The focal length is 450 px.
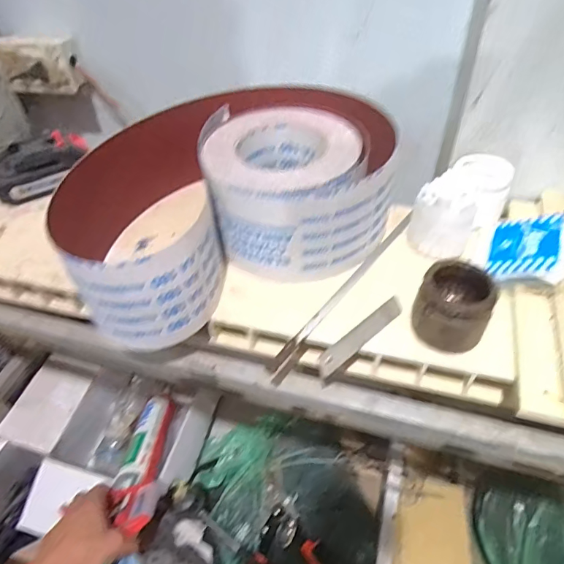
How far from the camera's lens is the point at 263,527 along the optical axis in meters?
0.68

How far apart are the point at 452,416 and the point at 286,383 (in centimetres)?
14.1

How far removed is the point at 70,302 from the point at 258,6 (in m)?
0.41

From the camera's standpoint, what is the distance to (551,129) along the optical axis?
0.43 metres

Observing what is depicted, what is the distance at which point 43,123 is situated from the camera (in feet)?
2.19

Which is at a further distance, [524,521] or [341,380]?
[524,521]

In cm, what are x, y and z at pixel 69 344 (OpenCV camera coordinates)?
(-21.4, 6.3, 44.8)

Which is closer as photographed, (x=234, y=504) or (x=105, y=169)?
(x=105, y=169)

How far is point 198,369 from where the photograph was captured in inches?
16.28

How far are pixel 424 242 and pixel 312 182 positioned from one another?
14.0 cm

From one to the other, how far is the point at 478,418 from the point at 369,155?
23.6 centimetres

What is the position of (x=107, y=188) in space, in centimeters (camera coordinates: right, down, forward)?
(-16.1, -8.7, 41.1)

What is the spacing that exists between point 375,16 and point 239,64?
17.9cm

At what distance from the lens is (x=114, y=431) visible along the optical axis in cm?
75.4

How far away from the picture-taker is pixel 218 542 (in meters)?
0.66

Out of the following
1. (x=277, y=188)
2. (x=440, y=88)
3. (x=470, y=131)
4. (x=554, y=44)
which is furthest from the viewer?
(x=440, y=88)

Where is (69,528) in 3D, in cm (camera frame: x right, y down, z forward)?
(-24.3, 28.2, 51.0)

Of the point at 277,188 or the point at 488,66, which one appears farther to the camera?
the point at 488,66

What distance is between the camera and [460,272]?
0.35m

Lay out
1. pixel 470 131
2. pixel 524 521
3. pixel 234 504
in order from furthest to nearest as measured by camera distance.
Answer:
pixel 234 504
pixel 524 521
pixel 470 131

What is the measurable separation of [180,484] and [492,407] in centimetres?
49.0

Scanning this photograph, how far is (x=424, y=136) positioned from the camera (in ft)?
1.80

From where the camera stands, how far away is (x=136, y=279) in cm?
31.7
